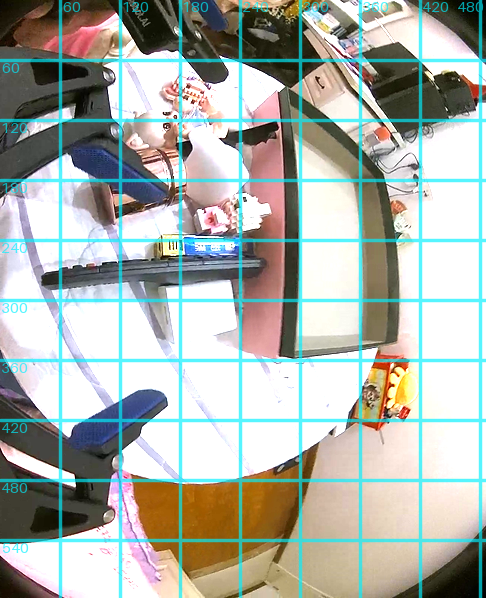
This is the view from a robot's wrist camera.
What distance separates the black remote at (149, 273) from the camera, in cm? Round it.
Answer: Approximately 12 cm.
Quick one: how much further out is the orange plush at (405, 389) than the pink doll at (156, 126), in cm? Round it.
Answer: The orange plush at (405, 389) sits 57 cm further back.
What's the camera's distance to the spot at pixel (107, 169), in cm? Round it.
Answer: It's about 7 cm away.
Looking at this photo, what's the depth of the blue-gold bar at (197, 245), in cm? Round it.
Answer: The camera is 16 cm from the blue-gold bar at (197, 245).
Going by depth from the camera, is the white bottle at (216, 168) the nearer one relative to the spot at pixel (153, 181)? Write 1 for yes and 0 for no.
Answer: 0
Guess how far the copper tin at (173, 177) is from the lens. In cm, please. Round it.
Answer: Somewhere near 13 cm.
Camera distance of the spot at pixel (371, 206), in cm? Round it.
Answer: 31 cm from the camera.
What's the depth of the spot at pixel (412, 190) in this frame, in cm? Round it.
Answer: 82 cm from the camera.
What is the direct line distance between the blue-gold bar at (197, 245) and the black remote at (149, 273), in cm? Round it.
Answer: Roughly 5 cm in a straight line.
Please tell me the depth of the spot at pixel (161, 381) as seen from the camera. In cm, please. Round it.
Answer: 15 cm, roughly.
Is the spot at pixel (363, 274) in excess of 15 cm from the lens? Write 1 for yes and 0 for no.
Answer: 1
